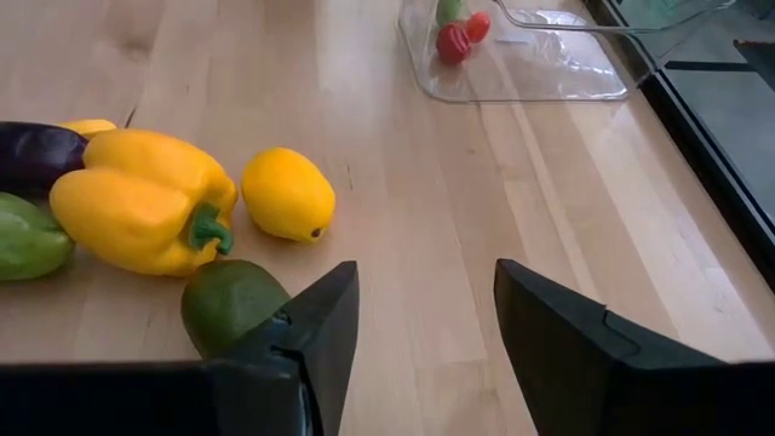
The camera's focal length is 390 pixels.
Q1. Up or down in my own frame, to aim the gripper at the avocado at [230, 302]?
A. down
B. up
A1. A

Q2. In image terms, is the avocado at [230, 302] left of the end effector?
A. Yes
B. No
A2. A

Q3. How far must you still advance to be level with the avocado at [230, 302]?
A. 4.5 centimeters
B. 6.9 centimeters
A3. B

